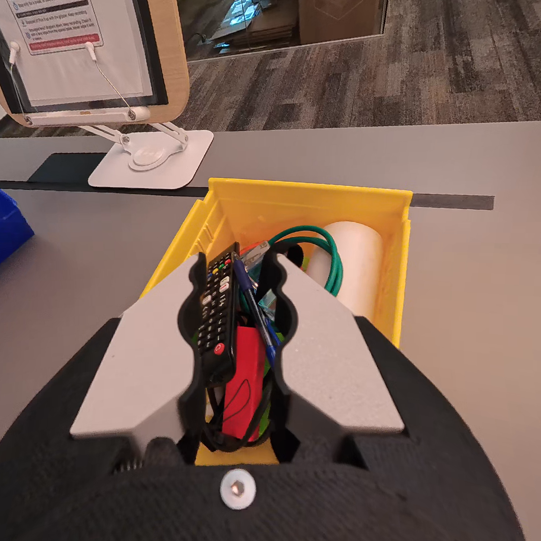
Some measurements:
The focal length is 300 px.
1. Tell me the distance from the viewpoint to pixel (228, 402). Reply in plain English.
Approximately 24.7 cm.
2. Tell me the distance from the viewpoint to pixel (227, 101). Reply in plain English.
Approximately 215.1 cm.
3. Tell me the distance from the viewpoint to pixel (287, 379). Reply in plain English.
Approximately 7.3 cm.
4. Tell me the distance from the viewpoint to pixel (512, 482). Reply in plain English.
Approximately 24.4 cm.
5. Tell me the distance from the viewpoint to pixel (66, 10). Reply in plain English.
Approximately 34.7 cm.
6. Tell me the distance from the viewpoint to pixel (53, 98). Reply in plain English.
Approximately 41.1 cm.
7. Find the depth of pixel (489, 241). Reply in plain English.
Its depth is about 37.0 cm.
